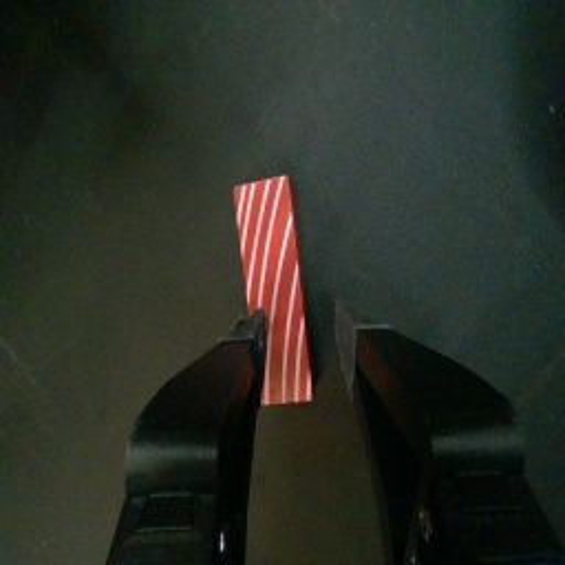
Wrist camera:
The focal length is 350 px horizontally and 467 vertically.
Question: So how far is the surface at (449, 340) from the surface at (182, 89)?
[A] 14.4 centimeters [B] 24.8 centimeters
Answer: [A] 14.4 centimeters

Question: So how far is the surface at (491, 263) from the surface at (102, 285)?
[A] 3.7 centimeters [B] 1.7 centimeters [C] 17.6 centimeters [D] 8.1 centimeters
Answer: [C] 17.6 centimeters

Question: So how far is the surface at (504, 184) from the surface at (340, 179)?
[A] 12.0 centimeters [B] 6.4 centimeters
Answer: [B] 6.4 centimeters

Question: What depth would a depth sensor at the camera report for the surface at (491, 263)?
[A] 8.0 centimeters [B] 24.5 centimeters [C] 4.5 centimeters [D] 14.0 centimeters
Answer: [D] 14.0 centimeters

Question: Looking at this photo, is the surface at (122, 184) or the surface at (504, 184) farther from where the picture was taken?
[A] the surface at (122, 184) [B] the surface at (504, 184)
Answer: [A] the surface at (122, 184)

